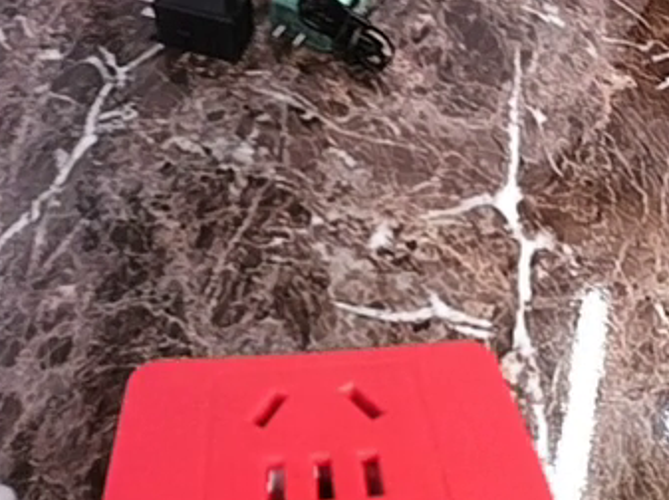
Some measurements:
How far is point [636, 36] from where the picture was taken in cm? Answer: I'd say 37.9 centimetres.
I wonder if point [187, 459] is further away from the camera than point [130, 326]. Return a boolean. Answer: False
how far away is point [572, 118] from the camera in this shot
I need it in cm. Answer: 35.0 centimetres from the camera.
